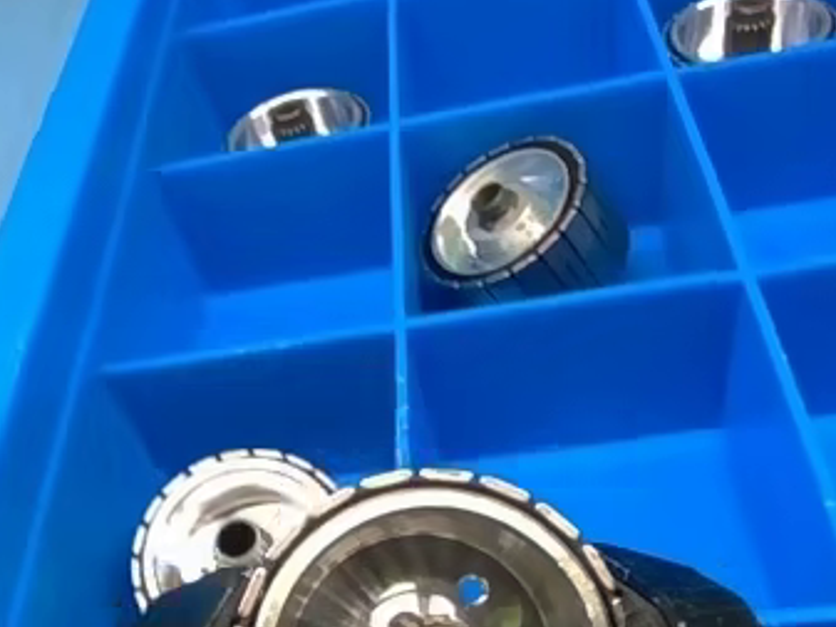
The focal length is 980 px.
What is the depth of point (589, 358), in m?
0.156
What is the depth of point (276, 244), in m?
0.205
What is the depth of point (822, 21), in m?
0.192
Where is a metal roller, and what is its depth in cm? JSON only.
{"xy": [522, 226], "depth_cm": 17.3}
